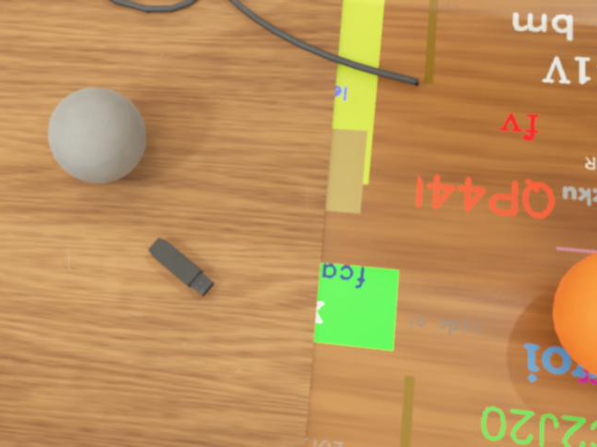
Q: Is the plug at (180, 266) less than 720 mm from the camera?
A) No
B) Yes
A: B
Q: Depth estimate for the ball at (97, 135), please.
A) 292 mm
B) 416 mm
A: B
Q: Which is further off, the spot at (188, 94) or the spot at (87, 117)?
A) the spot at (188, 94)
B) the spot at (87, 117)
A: A
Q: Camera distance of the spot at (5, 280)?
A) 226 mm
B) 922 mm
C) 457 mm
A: C
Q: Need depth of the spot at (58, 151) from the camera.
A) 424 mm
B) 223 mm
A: A
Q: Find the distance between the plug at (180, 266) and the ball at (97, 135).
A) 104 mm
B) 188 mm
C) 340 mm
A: A
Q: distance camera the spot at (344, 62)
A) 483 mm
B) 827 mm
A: A
